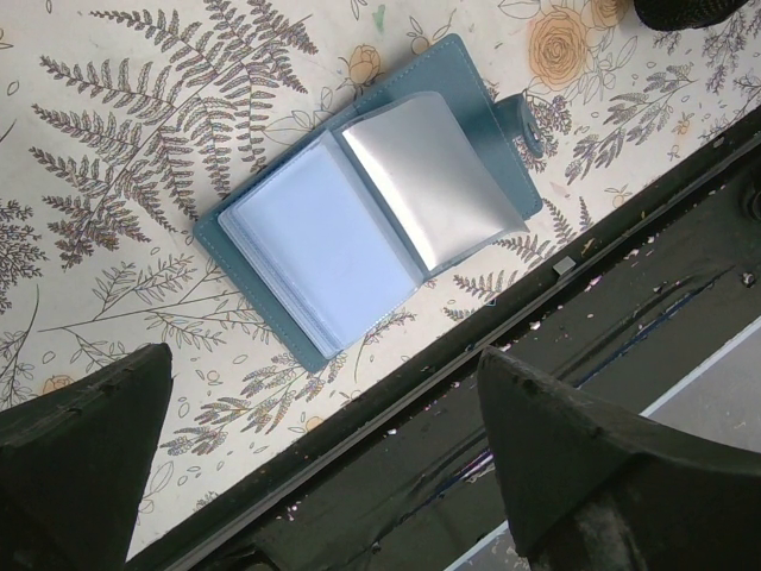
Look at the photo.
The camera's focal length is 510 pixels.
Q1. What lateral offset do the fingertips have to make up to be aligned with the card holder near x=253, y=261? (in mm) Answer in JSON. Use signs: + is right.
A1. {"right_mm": -34}

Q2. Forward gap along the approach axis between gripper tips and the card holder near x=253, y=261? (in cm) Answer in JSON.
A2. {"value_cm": 8.8}

